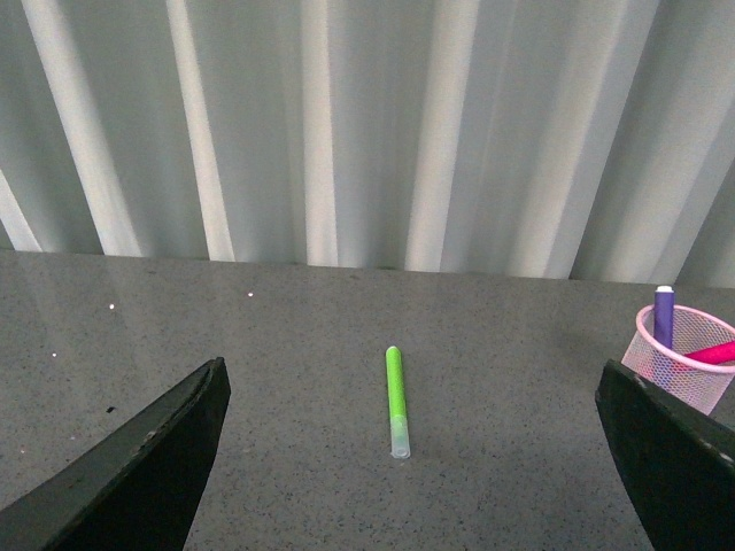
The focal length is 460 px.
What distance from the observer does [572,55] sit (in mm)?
522

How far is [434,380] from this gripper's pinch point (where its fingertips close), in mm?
390

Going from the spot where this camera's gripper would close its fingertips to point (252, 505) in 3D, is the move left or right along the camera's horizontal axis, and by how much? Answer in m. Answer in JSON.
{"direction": "left", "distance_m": 0.098}

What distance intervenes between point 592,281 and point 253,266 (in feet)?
1.638

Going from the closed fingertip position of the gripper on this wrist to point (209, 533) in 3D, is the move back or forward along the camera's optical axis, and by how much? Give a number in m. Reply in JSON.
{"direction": "forward", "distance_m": 0.231}

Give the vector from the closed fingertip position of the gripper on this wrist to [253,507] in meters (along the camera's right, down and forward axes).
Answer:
(-0.096, 0.153, 0.249)

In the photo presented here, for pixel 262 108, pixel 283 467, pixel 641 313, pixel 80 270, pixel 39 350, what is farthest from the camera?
pixel 80 270

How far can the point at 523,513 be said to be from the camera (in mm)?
354

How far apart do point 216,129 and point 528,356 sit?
463mm

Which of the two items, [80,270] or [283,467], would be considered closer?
[283,467]

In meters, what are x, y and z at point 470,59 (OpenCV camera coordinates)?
(0.115, -0.248, 0.507)

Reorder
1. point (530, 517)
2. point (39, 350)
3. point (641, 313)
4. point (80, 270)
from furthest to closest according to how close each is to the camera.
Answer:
point (80, 270) > point (39, 350) > point (641, 313) > point (530, 517)

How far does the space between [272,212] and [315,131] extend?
153mm

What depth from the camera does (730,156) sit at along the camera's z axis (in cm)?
56.9

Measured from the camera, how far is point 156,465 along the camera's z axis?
2.83 inches

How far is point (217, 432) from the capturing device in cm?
9.5

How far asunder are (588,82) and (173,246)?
0.611 m

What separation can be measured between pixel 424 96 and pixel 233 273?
0.352 metres

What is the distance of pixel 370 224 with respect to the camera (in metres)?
0.660

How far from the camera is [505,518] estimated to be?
0.350m

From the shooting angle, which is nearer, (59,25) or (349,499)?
(349,499)

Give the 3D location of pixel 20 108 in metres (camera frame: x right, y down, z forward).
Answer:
(-0.449, -0.225, 0.588)

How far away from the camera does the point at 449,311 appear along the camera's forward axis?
1.938 ft

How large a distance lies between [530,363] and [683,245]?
1.097 feet

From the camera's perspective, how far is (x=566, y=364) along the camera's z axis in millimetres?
509

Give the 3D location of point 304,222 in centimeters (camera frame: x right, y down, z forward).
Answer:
(-8.9, -8.6, 66.0)

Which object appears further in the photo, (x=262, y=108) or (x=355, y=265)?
(x=355, y=265)
